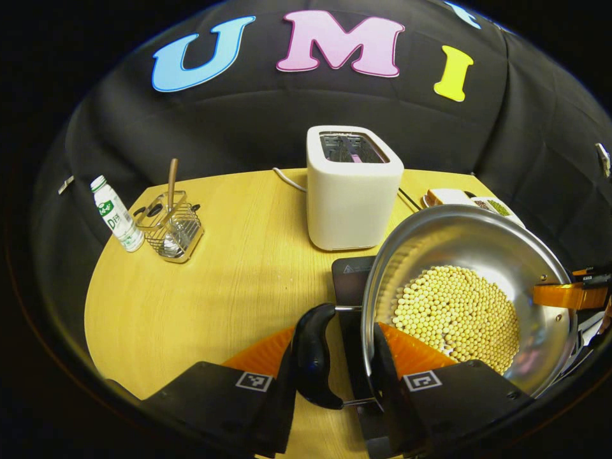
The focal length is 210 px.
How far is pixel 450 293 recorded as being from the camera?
17.4cm

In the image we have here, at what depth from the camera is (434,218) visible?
168 millimetres

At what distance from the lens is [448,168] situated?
68.9 cm

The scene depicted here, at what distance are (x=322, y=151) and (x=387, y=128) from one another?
0.466 m

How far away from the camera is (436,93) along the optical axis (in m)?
0.433

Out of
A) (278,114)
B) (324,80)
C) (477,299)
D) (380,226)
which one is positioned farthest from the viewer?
(278,114)

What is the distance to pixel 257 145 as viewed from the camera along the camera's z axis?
1.917 ft

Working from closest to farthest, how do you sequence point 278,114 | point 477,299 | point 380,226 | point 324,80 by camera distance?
point 477,299
point 380,226
point 324,80
point 278,114

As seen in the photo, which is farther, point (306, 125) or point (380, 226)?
point (306, 125)

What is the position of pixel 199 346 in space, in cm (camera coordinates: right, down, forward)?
(-16.4, 18.5, 22.1)

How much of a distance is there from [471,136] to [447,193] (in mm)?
547

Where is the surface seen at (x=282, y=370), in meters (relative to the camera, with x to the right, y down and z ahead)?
(-0.015, 0.072, 0.073)

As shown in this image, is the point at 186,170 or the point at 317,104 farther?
the point at 186,170

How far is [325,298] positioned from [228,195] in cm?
36.0

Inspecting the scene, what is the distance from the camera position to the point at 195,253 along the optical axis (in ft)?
1.142

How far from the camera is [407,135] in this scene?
1.892 ft

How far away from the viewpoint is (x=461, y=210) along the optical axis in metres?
0.171

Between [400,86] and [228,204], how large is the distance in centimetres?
62.4

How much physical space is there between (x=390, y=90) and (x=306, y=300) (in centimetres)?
66.6

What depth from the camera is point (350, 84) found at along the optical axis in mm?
444

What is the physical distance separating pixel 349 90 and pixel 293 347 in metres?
0.657

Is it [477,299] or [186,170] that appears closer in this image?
[477,299]

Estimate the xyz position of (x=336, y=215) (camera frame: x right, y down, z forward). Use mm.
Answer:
(40, -21, 271)
